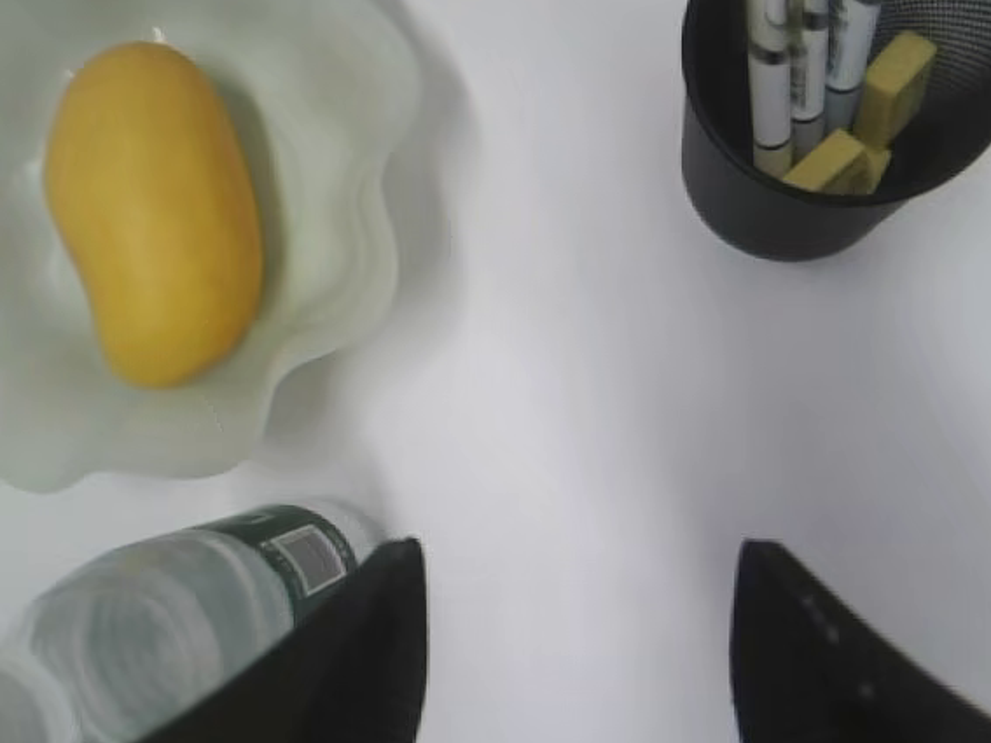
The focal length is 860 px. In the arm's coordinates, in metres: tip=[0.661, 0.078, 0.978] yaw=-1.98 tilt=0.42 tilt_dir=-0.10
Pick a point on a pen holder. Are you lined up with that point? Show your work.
Pen holder: at (976, 23)
Going straight down, the gripper lands at: (640, 482)
Error right in the picture: about 0.088 m
Error up in the picture: about 0.128 m
Picture right, in the arm's axes = (cos(yaw), sin(yaw)) = (cos(-1.98), sin(-1.98)) = (-0.398, -0.917)
Picture up, in the arm's axes = (-sin(yaw), cos(yaw)) = (0.917, -0.398)
Move = error right * picture right + error up * picture up = 0.088 * (-0.398, -0.917) + 0.128 * (0.917, -0.398) = (0.082, -0.132) m
Target = tip + move = (0.661, 0.078) + (0.082, -0.132) = (0.743, -0.054) m
Distance to move = sqrt(0.082^2 + (-0.132)^2) = 0.155 m
Lined up (within 0.02 m)? 0.155 >= 0.02, so no
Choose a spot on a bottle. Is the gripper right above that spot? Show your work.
Bottle: at (137, 635)
Going straight down, the gripper lands at: (640, 482)
Error right in the picture: about -0.112 m
Error up in the picture: about -0.024 m
Picture right, in the arm's axes = (cos(yaw), sin(yaw)) = (cos(-1.98), sin(-1.98)) = (-0.398, -0.917)
Picture up, in the arm's axes = (-sin(yaw), cos(yaw)) = (0.917, -0.398)
Move = error right * picture right + error up * picture up = -0.112 * (-0.398, -0.917) + (-0.024) * (0.917, -0.398) = (0.023, 0.112) m
Target = tip + move = (0.661, 0.078) + (0.023, 0.112) = (0.684, 0.190) m
Distance to move = sqrt(0.023^2 + 0.112^2) = 0.114 m
Lined up (within 0.02 m)? 0.114 >= 0.02, so no
